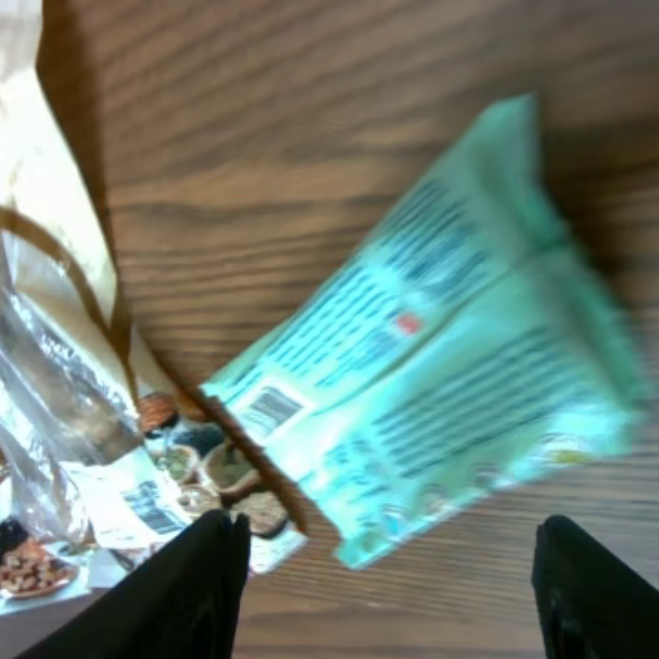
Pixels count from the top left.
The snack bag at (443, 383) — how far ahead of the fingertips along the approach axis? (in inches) 1.8 inches
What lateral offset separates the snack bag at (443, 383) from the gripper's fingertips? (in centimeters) right 1.2 centimeters
